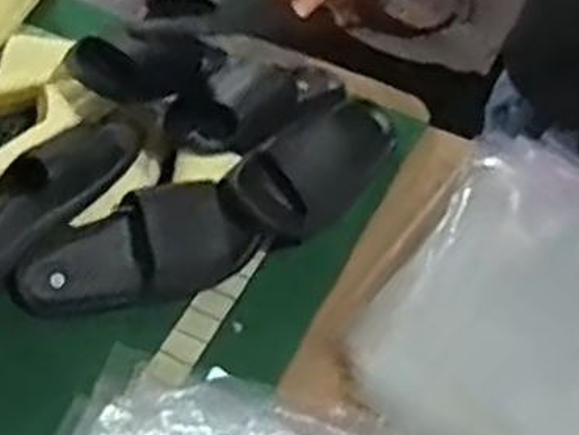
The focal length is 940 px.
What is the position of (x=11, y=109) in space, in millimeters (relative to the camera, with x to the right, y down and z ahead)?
(-314, -122, 1039)

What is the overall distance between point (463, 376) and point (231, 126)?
1.132 ft

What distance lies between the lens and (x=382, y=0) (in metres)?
1.535

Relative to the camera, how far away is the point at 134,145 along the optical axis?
3.135ft

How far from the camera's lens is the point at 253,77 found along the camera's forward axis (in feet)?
3.337

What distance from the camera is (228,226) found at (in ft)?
3.014

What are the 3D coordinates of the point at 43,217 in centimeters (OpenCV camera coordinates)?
(-24.5, 0.0, 91.5)

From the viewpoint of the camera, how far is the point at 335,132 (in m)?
1.039

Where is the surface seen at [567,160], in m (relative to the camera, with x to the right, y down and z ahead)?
(0.302, -0.061, 1.067)

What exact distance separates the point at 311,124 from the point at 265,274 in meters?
0.179

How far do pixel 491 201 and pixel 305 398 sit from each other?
296 millimetres

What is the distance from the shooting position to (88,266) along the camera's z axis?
0.910 meters

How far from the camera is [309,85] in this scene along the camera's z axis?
1.126 m

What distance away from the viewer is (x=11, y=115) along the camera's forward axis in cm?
105.2

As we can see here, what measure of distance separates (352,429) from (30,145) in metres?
0.434

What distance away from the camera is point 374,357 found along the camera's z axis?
896mm

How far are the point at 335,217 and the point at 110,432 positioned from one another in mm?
355
